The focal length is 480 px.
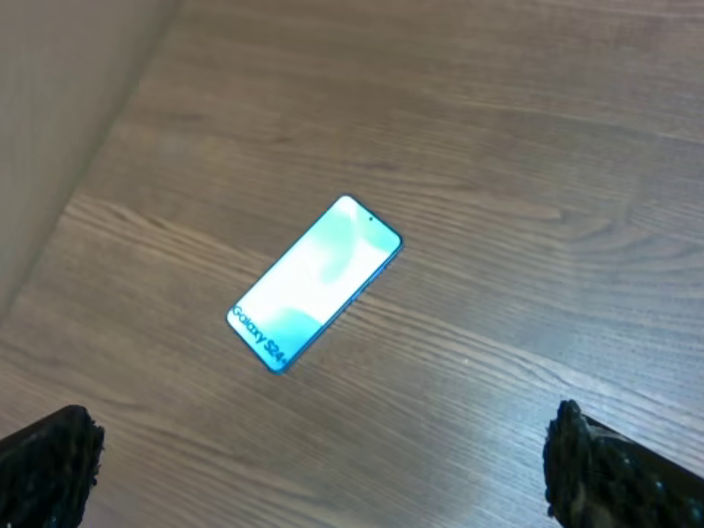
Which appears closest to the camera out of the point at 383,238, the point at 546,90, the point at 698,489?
the point at 698,489

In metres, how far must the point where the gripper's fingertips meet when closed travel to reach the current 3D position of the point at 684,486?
0.058

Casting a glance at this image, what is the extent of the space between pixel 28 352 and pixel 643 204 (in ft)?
1.892

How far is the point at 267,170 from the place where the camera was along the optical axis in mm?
468

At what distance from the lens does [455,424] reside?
0.367 metres

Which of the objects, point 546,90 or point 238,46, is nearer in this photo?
point 546,90

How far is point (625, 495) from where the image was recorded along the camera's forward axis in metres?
0.076

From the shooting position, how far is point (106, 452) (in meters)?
0.412

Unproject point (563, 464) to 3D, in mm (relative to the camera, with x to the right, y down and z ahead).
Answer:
(42, 40, 95)

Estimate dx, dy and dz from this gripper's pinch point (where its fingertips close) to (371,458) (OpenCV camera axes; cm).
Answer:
(2.1, 11.7, 27.6)

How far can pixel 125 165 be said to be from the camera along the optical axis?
502 mm

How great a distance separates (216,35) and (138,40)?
90 mm

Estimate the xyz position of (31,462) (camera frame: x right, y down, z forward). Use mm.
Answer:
(-51, 32, 73)

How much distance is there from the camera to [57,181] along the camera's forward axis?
0.492 metres

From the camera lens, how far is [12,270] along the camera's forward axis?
1.560 feet

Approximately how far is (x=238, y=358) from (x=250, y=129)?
0.233 meters

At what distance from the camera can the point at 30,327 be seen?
0.464 m

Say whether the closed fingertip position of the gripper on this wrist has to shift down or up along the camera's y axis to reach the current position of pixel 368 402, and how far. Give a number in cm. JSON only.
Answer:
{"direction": "down", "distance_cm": 7.8}

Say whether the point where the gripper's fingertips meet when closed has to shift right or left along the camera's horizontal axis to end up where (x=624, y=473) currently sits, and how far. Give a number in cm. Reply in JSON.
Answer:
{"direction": "right", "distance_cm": 4.8}

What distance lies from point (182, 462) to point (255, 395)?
85mm

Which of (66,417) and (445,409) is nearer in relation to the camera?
(66,417)

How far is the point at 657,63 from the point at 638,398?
0.956 feet

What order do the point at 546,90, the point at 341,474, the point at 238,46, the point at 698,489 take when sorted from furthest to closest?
the point at 238,46
the point at 546,90
the point at 341,474
the point at 698,489

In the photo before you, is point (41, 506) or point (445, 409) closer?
point (41, 506)

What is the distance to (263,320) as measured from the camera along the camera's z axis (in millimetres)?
413

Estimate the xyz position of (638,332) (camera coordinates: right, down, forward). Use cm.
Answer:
(21.4, 5.1, 36.5)

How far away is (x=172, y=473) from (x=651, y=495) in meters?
0.408
